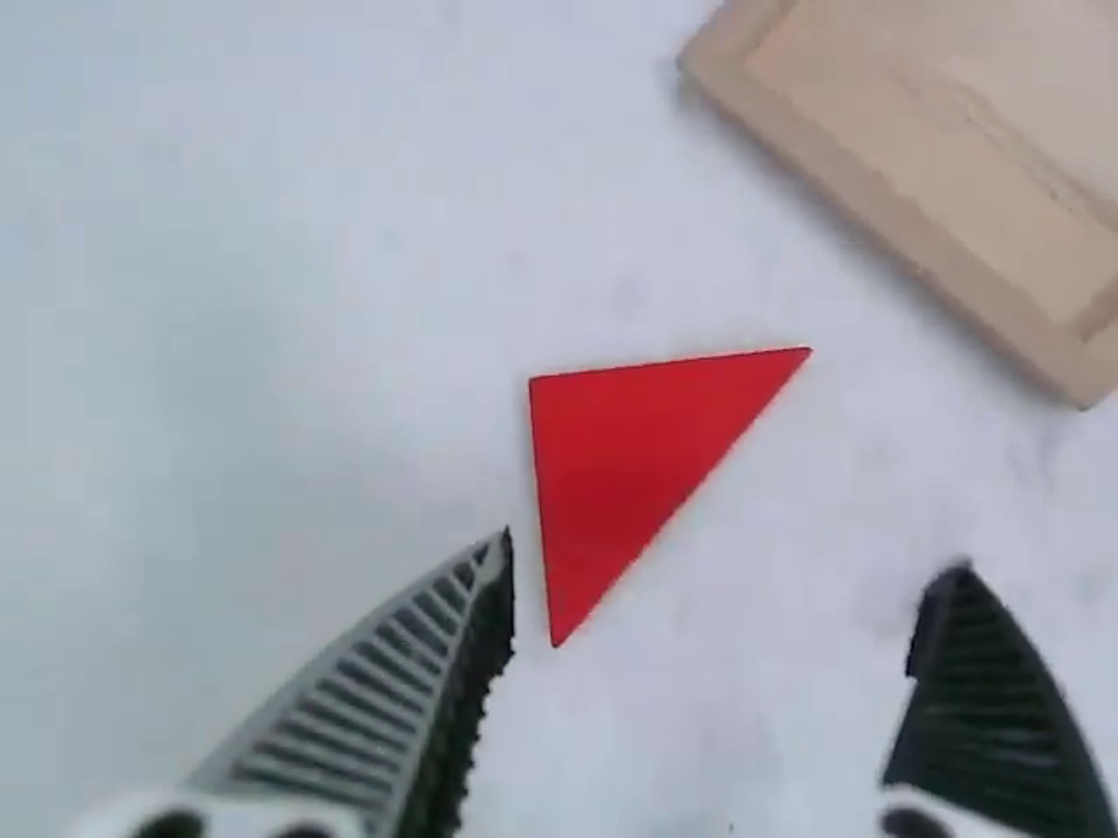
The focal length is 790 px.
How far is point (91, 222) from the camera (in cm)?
23.1
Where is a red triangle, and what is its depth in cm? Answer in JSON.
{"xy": [629, 461], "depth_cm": 19.0}
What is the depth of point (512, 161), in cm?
19.6
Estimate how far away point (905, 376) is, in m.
0.17
